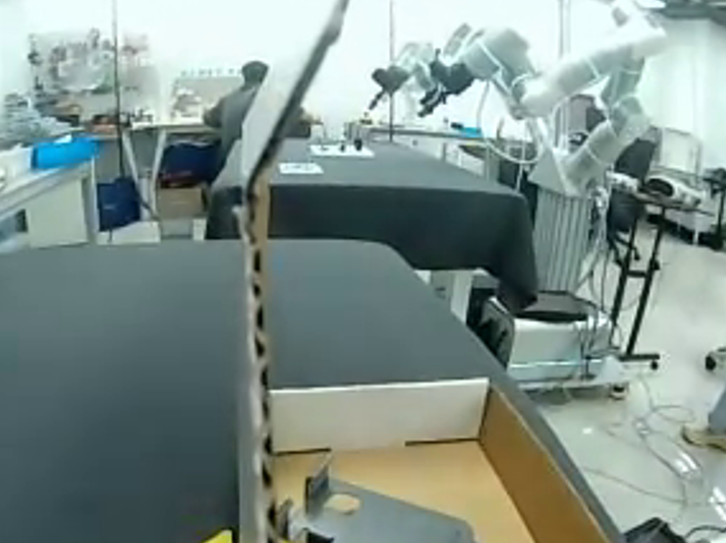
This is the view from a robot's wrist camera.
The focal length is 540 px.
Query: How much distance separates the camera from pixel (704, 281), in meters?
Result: Around 3.61 m
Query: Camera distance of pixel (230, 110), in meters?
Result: Around 3.70 m
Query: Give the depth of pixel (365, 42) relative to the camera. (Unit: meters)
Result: Around 4.33 m
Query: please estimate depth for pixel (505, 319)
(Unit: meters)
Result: Around 1.68 m
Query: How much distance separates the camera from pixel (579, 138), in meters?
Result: Around 1.87 m
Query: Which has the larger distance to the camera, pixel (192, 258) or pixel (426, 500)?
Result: Pixel (192, 258)
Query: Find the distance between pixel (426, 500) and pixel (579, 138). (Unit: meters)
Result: Around 1.90 m
